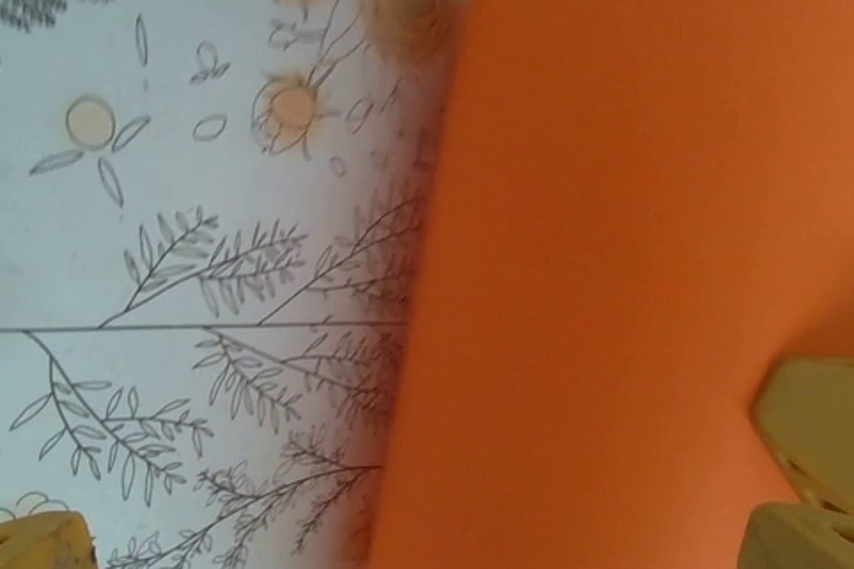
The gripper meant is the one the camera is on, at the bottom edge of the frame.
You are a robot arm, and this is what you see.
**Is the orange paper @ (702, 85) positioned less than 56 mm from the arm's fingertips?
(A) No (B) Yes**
(A) No

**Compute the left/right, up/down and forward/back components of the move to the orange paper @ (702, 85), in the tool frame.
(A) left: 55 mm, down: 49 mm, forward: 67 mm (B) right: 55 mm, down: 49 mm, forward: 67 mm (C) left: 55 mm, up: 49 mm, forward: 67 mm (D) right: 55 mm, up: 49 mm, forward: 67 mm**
(D) right: 55 mm, up: 49 mm, forward: 67 mm

